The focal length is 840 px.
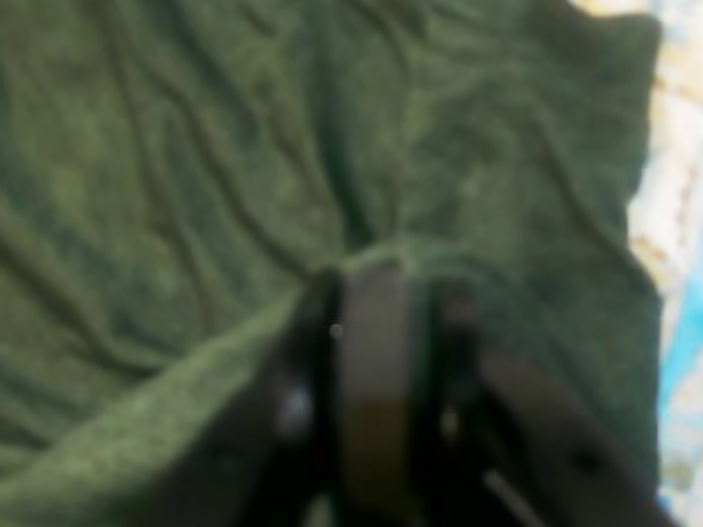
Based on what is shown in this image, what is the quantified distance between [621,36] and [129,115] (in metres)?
0.117

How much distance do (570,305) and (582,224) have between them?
0.59 inches

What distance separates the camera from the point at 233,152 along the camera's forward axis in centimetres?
20.0

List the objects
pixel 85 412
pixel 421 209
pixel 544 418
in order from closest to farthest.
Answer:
1. pixel 544 418
2. pixel 421 209
3. pixel 85 412

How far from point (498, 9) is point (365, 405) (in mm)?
110

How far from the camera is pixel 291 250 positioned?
19.0cm

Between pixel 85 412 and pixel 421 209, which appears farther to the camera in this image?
pixel 85 412

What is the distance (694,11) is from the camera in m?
0.161

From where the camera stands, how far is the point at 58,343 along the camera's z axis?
0.216 meters

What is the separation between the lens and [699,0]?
0.161 m

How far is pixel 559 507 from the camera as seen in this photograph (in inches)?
2.84

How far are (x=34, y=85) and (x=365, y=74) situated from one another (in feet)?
0.307

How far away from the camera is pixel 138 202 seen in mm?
211

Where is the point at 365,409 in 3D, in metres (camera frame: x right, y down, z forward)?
(0.002, 0.017, 0.093)

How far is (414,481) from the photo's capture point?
95mm

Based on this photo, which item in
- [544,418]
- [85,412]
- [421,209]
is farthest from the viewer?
[85,412]

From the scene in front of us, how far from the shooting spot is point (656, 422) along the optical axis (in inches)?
5.97

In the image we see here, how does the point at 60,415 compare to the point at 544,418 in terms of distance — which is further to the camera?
the point at 60,415

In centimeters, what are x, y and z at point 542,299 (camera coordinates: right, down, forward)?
(3.4, 0.7, 15.0)

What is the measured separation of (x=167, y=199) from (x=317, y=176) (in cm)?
4.1

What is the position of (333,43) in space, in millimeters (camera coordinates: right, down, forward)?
(-4, -47, 193)

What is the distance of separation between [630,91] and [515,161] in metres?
0.028
